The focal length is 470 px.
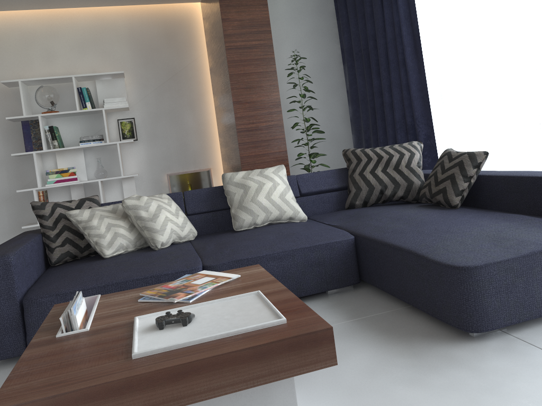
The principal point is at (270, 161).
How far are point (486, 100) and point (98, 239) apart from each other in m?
2.91

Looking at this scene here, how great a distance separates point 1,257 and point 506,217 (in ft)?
7.89

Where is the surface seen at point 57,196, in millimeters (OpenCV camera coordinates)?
(-2248, 376, 4933)

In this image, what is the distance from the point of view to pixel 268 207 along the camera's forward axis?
3.03 metres

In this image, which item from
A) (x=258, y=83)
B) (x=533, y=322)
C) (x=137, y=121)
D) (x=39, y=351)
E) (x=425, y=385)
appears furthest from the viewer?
(x=137, y=121)

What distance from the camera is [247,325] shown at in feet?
4.18

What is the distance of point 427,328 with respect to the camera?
1.92 metres

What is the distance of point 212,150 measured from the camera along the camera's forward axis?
5367 mm

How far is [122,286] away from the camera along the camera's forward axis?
7.18 ft

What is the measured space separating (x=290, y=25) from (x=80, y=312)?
4.58 meters

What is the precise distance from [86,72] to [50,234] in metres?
2.78

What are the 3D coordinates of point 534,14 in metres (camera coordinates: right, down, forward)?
(1.71, -0.96, 3.04)

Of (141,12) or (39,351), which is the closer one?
(39,351)

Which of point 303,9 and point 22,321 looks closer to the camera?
point 22,321

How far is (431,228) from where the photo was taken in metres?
2.30

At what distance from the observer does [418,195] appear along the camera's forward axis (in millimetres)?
3203

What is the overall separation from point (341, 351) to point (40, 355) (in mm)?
1070

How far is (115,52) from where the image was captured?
510 cm

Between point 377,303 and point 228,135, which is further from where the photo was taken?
point 228,135

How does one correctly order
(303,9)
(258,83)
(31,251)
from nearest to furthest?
(31,251) → (258,83) → (303,9)

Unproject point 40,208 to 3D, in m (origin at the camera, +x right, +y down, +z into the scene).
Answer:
(-1.36, 0.28, 2.76)

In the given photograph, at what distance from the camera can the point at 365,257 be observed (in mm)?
2483

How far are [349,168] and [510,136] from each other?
3.82 feet
